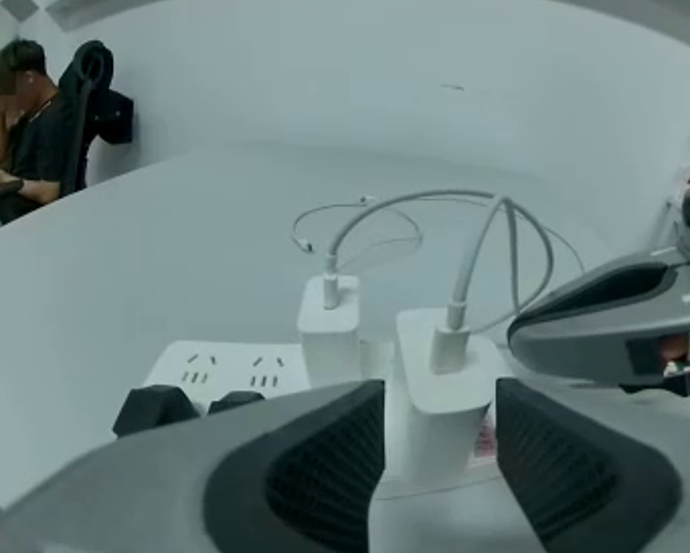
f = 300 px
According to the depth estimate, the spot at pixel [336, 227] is 44cm from the camera.
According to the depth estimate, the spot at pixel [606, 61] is 57cm from the camera.
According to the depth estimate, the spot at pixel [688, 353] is 7cm from the camera.
